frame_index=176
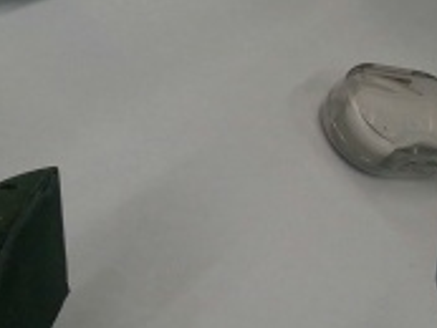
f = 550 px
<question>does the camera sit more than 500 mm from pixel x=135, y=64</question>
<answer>no</answer>
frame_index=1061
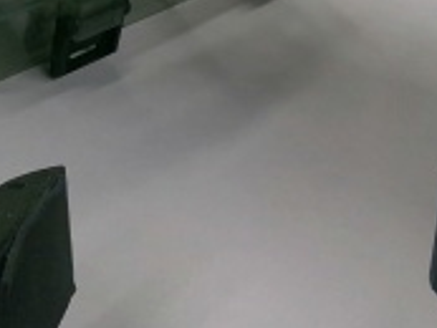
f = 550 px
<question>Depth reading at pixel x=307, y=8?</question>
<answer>277 mm</answer>
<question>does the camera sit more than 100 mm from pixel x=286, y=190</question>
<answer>yes</answer>
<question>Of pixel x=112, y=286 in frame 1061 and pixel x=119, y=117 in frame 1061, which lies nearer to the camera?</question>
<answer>pixel x=112, y=286 in frame 1061</answer>
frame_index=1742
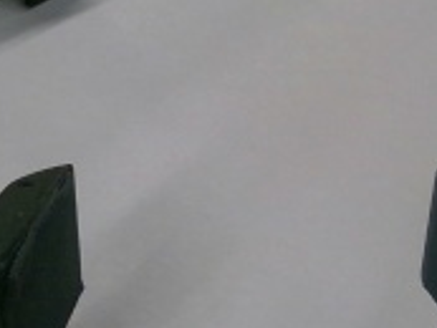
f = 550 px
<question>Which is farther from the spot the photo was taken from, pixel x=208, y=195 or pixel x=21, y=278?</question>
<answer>pixel x=208, y=195</answer>
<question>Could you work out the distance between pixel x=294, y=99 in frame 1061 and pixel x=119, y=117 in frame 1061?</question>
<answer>79 mm</answer>
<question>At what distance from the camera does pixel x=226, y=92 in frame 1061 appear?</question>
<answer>219 mm</answer>
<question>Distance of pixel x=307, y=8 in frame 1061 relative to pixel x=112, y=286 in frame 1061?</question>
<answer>182 mm</answer>
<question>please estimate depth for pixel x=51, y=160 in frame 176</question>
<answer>153 mm</answer>
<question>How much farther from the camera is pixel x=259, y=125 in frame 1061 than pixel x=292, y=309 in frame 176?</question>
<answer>54 mm</answer>
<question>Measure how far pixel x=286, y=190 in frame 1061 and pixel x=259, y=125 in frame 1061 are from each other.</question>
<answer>30 mm</answer>
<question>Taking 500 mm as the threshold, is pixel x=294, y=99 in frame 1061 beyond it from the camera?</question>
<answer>no</answer>
